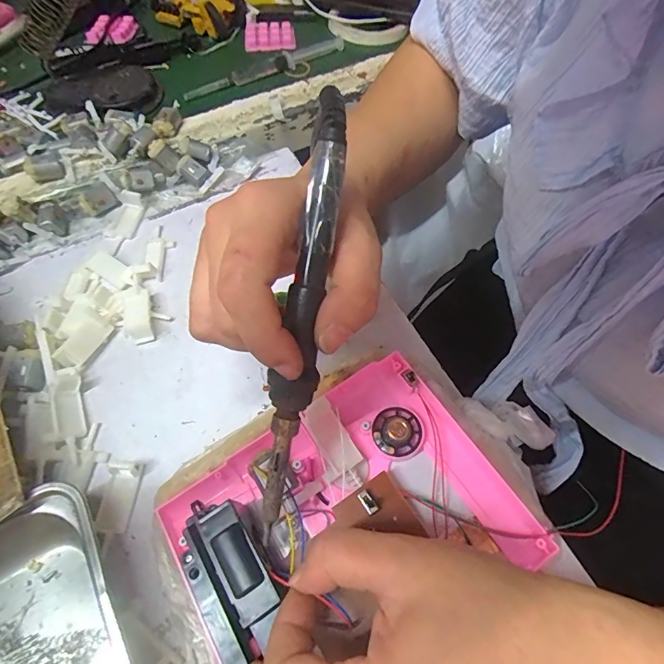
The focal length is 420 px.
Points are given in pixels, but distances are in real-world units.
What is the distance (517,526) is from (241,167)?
1.195ft

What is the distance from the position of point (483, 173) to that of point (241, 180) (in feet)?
1.47

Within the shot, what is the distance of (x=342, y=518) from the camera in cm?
22.1

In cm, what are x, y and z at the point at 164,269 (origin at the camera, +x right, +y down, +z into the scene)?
(-13.8, -5.2, 34.5)

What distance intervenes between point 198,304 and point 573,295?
20.2 cm

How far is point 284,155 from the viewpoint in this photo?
0.41 meters

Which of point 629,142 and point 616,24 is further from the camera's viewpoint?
point 629,142

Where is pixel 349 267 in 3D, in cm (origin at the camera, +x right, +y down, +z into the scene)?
(0.8, -2.8, 18.1)

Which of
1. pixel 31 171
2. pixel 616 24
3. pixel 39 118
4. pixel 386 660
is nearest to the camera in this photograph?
pixel 386 660

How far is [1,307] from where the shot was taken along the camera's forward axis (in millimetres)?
329

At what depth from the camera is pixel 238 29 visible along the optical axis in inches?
19.93

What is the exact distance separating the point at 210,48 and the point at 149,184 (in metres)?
0.23

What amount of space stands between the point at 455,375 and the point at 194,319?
0.822 ft

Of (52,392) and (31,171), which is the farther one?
(31,171)

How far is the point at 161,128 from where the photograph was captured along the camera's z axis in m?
0.39

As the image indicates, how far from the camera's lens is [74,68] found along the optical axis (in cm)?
45.7

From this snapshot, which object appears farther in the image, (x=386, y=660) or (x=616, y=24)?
(x=616, y=24)

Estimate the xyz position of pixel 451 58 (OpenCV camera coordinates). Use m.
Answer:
(0.085, -0.194, 0.297)

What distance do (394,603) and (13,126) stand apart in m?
0.52

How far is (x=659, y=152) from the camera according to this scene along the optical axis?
182 millimetres

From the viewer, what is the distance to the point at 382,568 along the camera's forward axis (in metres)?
0.16

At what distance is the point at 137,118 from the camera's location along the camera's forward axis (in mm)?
417

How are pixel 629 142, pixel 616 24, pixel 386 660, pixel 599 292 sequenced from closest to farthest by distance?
pixel 386 660 < pixel 616 24 < pixel 629 142 < pixel 599 292
